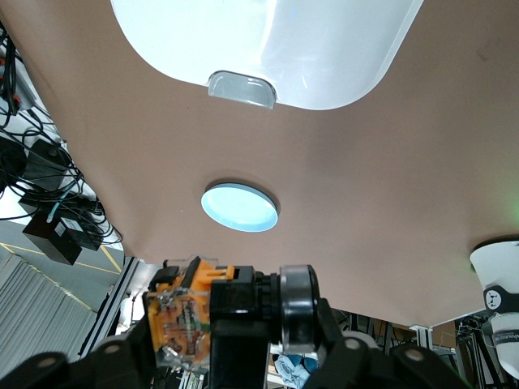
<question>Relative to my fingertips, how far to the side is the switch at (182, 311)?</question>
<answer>Roughly 0.020m left.</answer>
